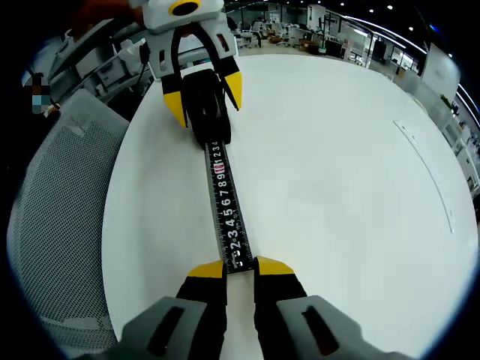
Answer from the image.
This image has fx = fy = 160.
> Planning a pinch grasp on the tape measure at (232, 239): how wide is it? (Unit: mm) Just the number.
25
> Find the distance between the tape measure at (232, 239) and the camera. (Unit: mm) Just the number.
125
